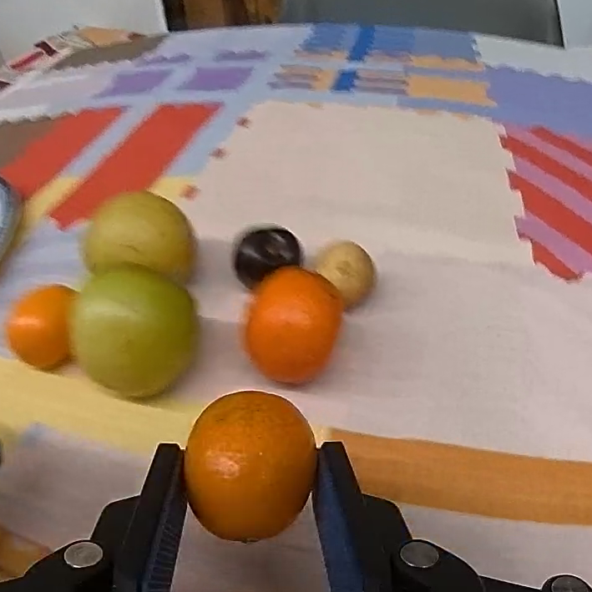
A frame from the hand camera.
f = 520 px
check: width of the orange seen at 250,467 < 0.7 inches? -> no
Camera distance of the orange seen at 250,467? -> That's 10.0 centimeters.
